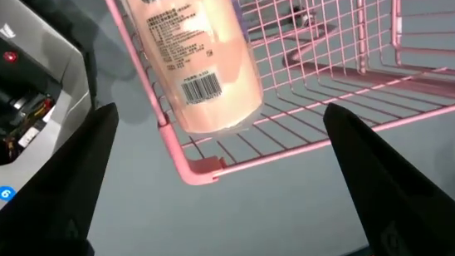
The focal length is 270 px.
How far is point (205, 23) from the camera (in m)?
0.20
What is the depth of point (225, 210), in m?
1.11
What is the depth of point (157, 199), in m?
1.02
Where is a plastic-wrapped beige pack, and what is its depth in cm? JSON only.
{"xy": [178, 4], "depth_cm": 19.7}
